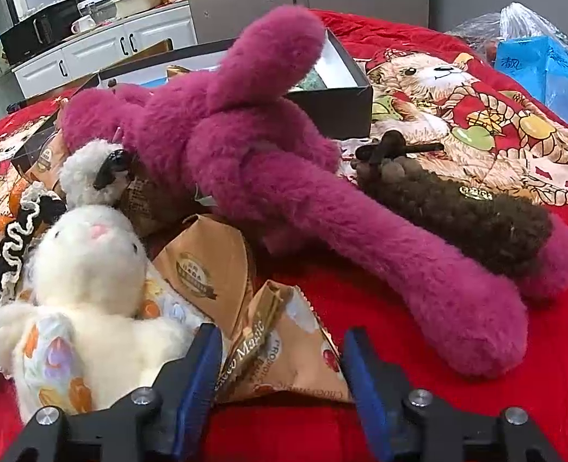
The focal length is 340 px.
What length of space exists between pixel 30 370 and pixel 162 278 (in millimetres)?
70

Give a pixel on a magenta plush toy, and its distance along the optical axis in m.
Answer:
(288,171), 0.120 m

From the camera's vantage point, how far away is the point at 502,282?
0.100 meters

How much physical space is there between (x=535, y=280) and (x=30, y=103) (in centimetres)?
86.2

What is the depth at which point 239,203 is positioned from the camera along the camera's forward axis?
122 millimetres

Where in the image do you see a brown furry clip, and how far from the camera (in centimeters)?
[456,204], 11.4 centimeters

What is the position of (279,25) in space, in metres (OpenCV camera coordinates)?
(-0.001, -0.073, 0.103)

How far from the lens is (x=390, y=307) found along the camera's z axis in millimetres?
133

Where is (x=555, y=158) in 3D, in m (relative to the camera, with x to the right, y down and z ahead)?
(0.208, -0.058, 0.190)

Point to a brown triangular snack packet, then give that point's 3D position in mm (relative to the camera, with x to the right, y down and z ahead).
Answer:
(288, 352), at (1, 38, 100)

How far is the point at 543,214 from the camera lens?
0.313ft

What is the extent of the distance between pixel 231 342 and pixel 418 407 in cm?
7.2

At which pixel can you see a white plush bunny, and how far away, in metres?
[92,298], 0.100 metres

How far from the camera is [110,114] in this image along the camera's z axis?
161 mm

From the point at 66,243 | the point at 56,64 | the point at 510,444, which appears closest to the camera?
the point at 510,444

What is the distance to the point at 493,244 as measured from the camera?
0.331 ft

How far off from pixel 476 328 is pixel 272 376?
0.220ft

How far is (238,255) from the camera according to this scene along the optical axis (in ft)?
0.415

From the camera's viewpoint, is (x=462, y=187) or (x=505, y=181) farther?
(x=505, y=181)

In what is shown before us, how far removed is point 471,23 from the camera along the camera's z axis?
18.26 inches

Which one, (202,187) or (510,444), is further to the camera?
(202,187)
